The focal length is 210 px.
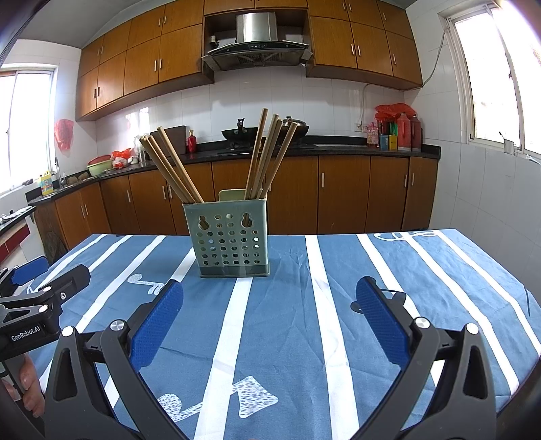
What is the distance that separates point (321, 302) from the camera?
0.29 metres

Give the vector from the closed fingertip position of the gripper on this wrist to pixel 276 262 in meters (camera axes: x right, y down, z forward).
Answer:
(0.010, 0.047, 0.274)

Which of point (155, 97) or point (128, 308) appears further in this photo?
point (155, 97)

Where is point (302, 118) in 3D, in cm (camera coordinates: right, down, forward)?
(30.8, -96.0, 180.5)

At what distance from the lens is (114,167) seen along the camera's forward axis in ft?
5.62

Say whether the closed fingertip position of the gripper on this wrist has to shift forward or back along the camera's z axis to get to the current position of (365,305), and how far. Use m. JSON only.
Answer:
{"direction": "back", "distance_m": 0.034}

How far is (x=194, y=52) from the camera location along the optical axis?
1.23 metres

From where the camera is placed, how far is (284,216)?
156.7 cm

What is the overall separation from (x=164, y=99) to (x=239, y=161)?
1257 mm

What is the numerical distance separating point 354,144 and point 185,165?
1.57 metres

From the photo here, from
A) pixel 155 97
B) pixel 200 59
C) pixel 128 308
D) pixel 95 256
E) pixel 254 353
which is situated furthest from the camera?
pixel 155 97

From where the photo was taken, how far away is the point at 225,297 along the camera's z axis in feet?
1.03

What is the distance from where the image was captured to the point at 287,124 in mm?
1494

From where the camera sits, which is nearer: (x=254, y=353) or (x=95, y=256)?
(x=254, y=353)

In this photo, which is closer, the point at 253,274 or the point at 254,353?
the point at 254,353

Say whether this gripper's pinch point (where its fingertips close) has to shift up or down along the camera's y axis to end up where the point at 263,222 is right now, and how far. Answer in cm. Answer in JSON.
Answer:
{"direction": "up", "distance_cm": 3.3}

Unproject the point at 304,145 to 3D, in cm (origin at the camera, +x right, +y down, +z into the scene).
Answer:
(28.6, -62.3, 165.9)

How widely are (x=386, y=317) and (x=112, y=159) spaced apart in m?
2.54

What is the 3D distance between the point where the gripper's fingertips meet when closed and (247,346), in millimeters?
158

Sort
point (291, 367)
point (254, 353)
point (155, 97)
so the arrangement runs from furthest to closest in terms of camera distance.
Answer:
1. point (155, 97)
2. point (254, 353)
3. point (291, 367)

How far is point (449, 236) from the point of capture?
0.44 m

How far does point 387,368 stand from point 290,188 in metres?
1.37

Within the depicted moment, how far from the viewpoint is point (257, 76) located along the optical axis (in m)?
1.65

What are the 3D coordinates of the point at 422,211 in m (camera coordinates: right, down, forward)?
(1.397, -0.075, 1.542)

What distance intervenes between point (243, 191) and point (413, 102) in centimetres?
226.2

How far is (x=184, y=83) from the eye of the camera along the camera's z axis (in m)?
1.48

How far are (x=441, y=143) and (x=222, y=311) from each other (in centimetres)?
203.8
